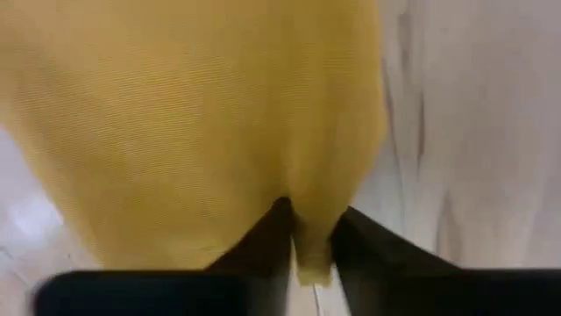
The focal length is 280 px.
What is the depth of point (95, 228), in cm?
11.8
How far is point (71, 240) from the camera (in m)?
0.125
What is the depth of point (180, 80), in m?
0.091
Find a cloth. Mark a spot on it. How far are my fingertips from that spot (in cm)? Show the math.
Where the fingertips would meet: at (310, 208), depth: about 10.9 cm
Cloth: at (191, 106), depth: about 9.5 cm
Forward = object depth - fingertip depth = 9.5 - 10.9 = -1.4 cm
Right of the fingertips: about -4.1 cm
Down from the fingertips: about -3.6 cm
Straight-line distance = sqrt(forward^2 + right^2 + down^2) = sqrt((-1.4)^2 + (-4.1)^2 + (-3.6)^2) = 5.6 cm
